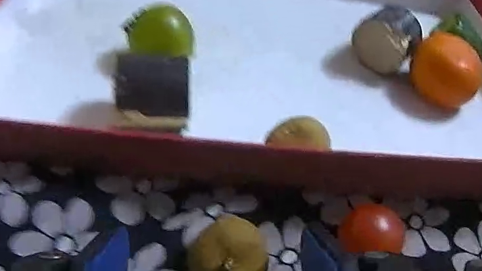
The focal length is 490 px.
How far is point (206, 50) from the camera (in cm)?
28.0
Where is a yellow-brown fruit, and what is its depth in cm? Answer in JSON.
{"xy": [227, 265], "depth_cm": 15.2}
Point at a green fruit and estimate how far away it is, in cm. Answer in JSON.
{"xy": [162, 30], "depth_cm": 24.4}
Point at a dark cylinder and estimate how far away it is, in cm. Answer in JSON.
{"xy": [152, 87], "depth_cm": 20.4}
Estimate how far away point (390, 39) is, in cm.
25.8
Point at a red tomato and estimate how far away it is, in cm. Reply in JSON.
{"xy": [372, 229], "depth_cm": 17.3}
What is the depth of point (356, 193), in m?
0.20
